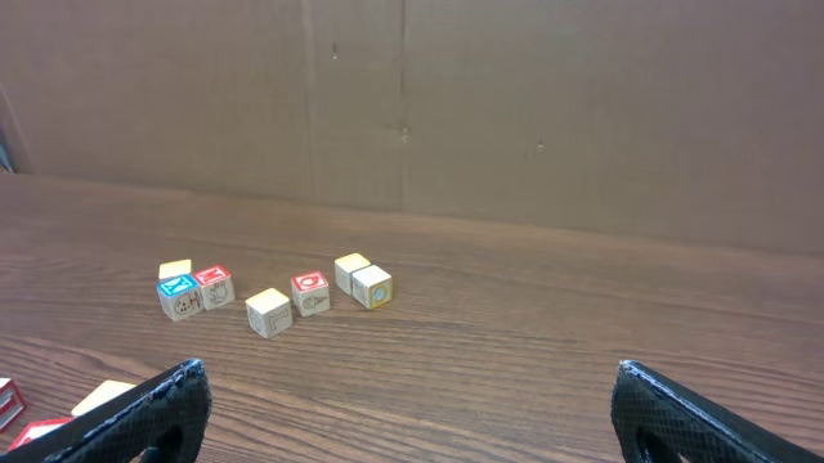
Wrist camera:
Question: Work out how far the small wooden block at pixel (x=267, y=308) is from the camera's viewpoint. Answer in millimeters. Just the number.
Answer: 378

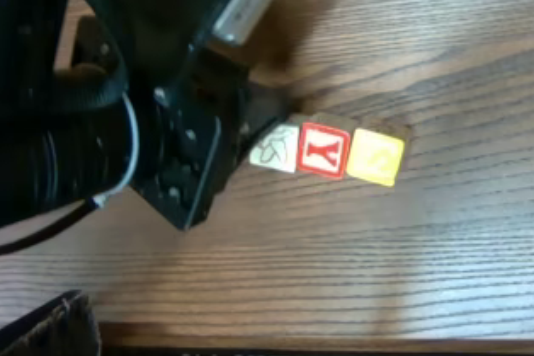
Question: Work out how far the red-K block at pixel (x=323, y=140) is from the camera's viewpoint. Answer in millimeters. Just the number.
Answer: 321

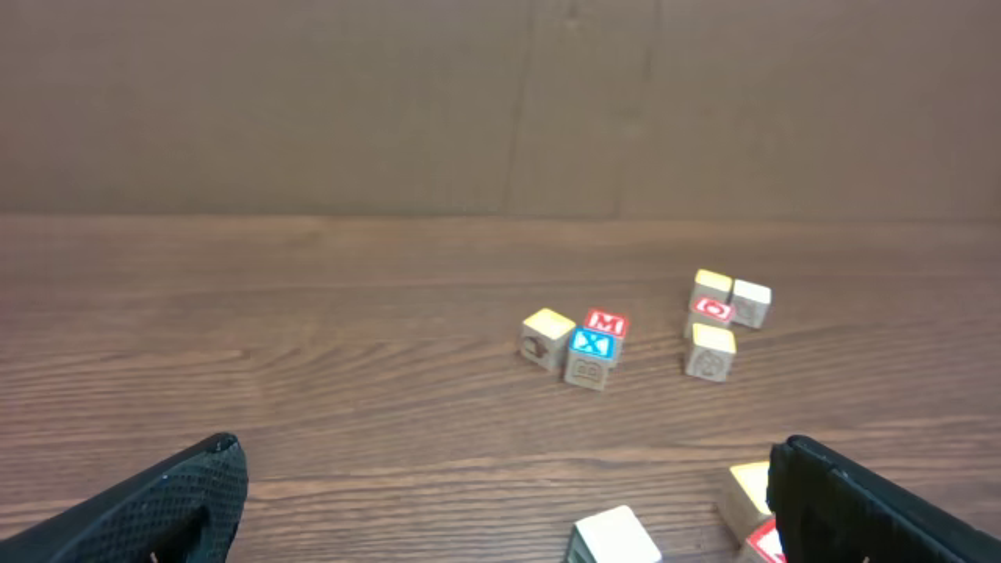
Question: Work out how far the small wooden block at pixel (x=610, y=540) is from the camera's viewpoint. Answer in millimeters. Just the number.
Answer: 235

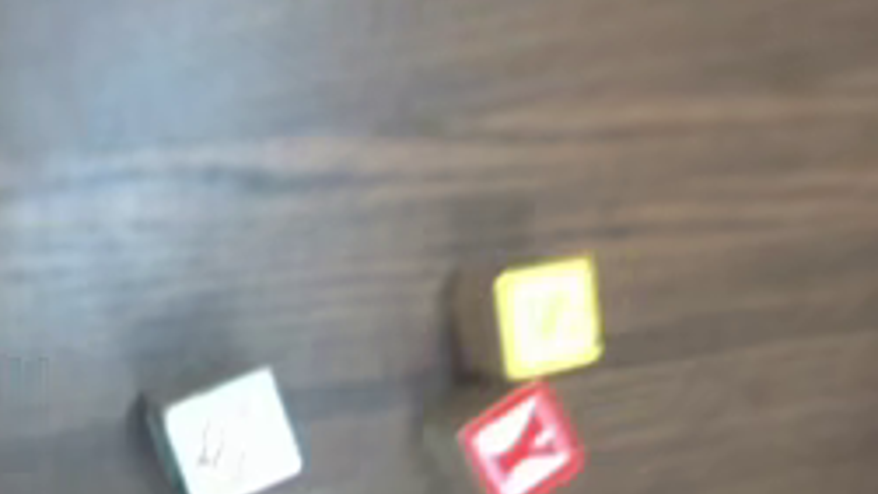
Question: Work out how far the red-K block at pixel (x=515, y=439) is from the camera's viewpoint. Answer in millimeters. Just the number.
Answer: 316

